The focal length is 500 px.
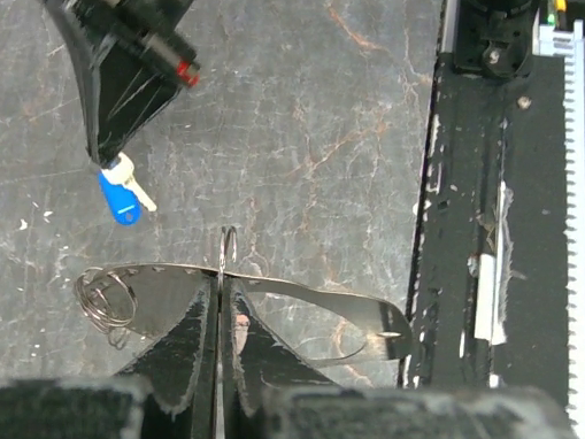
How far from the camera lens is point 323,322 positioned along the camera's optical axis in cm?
40.3

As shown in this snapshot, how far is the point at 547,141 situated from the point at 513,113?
39mm

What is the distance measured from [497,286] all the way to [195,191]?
10.40 inches

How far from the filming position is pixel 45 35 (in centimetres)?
53.6

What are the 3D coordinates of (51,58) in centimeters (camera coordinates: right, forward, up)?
(-26.8, 52.2, 18.0)

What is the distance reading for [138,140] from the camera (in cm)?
47.6

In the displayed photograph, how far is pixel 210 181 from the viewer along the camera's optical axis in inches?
18.00

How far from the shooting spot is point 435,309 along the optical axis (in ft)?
1.34

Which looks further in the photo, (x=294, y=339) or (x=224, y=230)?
(x=224, y=230)

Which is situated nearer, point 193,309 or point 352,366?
point 193,309

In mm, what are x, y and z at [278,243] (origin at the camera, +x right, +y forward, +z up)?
(-13, 432, -20)

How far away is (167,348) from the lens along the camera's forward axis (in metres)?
0.09

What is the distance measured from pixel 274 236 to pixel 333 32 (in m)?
0.24

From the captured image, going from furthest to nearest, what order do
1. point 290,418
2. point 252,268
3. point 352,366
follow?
point 252,268 → point 352,366 → point 290,418

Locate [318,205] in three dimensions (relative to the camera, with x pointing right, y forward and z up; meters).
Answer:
(0.022, 0.447, 0.013)

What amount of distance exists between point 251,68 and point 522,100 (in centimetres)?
25.7

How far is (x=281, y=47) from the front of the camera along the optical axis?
1.717 feet

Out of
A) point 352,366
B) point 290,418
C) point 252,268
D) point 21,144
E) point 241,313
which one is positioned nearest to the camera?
point 290,418

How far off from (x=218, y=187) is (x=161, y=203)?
5.5cm

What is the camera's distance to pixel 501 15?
514 millimetres

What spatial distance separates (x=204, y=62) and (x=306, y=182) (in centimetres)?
17.8

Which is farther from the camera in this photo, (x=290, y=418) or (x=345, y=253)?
(x=345, y=253)

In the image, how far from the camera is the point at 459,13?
53.0 centimetres
